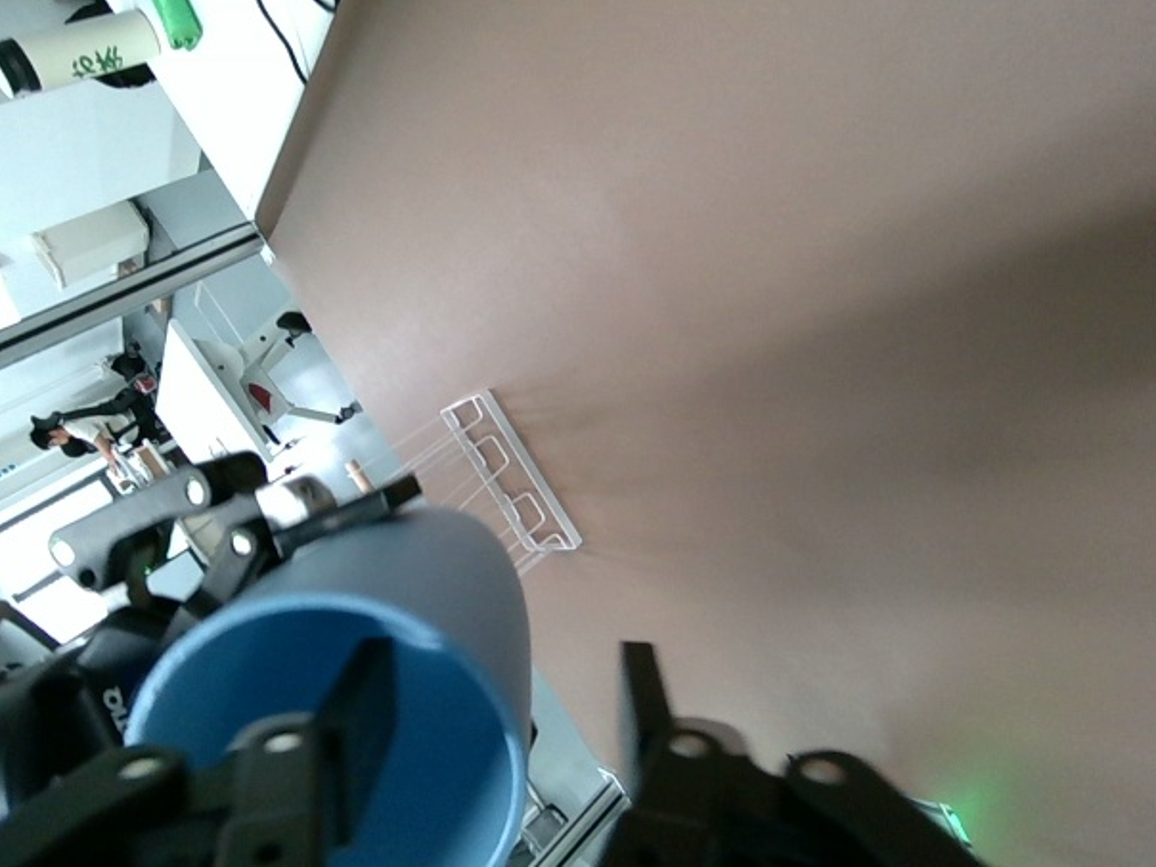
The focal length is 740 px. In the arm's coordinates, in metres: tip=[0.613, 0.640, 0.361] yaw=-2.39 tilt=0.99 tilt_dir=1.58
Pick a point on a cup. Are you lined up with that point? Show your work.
Cup: at (458, 590)
Spot straight below the gripper: (518, 672)
Error right in the image: about -0.016 m
Error up in the image: about 0.016 m
Image right, in the arm's axes = (cos(yaw), sin(yaw)) = (cos(-2.39), sin(-2.39)) = (-0.731, -0.683)
Image up, in the arm's axes = (-sin(yaw), cos(yaw)) = (0.683, -0.731)
Move = error right * image right + error up * image up = -0.016 * (-0.731, -0.683) + 0.016 * (0.683, -0.731) = (0.023, -0.001) m
New position = tip + move = (0.613, 0.640) + (0.023, -0.001) = (0.636, 0.639) m
Distance to move = sqrt(0.023^2 + (-0.001)^2) = 0.023 m
Lined up (within 0.02 m)? 0.023 >= 0.02, so no
